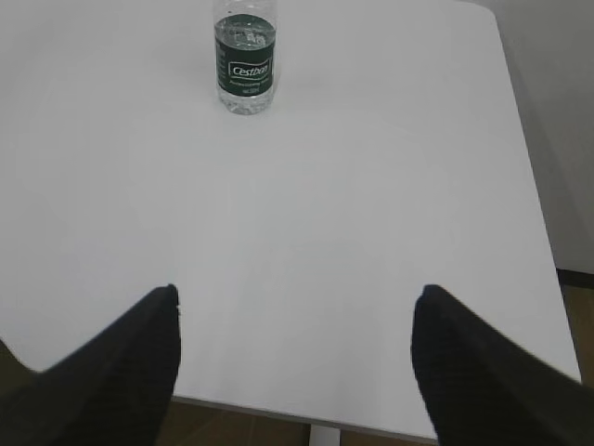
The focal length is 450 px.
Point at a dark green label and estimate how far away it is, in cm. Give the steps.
Location: (244, 72)
Opposite edges: (217, 65), (273, 68)
Apparent size = sqrt((273 - 217)^2 + (68 - 65)^2) = 56 px
Real size ≈ 5.5 cm
Depth = focal length * real size / apparent size = 450 * 5.5 / 56 = 44.2 cm
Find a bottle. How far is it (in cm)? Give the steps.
Location: (244, 22)
Opposite edges: (216, 57), (273, 57)
Apparent size = 273 - 216 = 57 px
Real size ≈ 5.5 cm
Depth = focal length * real size / apparent size = 450 * 5.5 / 57 = 43.4 cm
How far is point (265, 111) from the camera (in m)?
0.50
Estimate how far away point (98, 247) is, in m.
0.38
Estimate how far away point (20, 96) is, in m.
0.47
